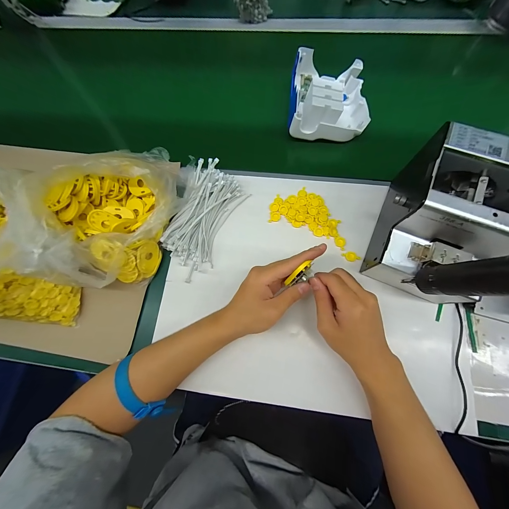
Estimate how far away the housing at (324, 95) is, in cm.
44.8
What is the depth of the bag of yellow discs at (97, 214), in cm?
37.0
